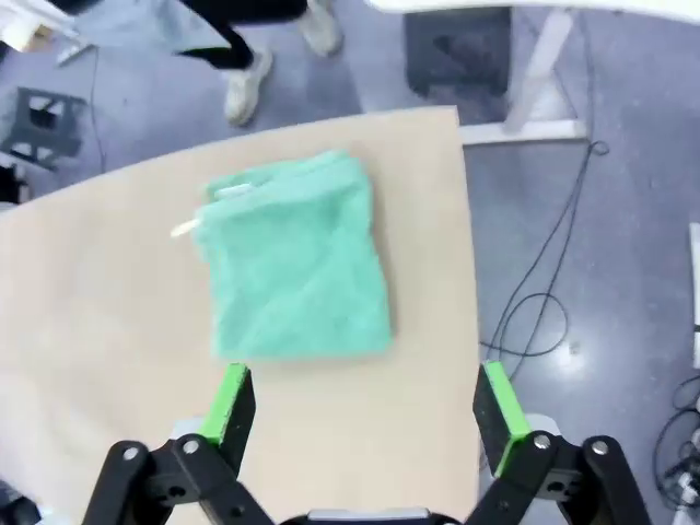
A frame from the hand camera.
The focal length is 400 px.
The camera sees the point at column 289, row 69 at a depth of 131.9 centimetres.
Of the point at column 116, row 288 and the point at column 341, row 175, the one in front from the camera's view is the point at column 341, row 175.
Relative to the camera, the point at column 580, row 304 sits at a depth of 110.7 centimetres.
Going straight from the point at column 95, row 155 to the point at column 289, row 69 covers 104.7 centimetres.
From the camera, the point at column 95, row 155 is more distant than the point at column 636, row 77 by 54.7 centimetres.
